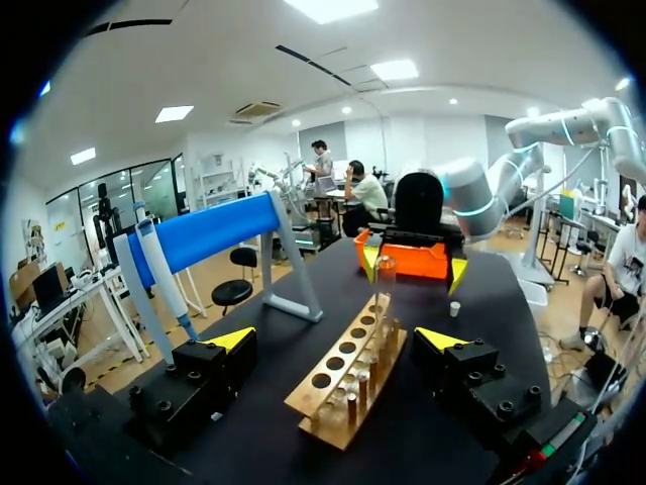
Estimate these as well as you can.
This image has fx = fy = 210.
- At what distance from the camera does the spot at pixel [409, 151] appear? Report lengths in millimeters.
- Looks like 4602mm.
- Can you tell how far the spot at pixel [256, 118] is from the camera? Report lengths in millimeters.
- That's 3970mm.
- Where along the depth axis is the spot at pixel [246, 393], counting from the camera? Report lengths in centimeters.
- Around 26.5cm.
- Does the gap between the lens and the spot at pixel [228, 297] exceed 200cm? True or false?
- False.
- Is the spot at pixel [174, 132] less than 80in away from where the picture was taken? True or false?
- False.
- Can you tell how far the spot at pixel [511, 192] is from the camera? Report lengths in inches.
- Somewhere near 12.6in.
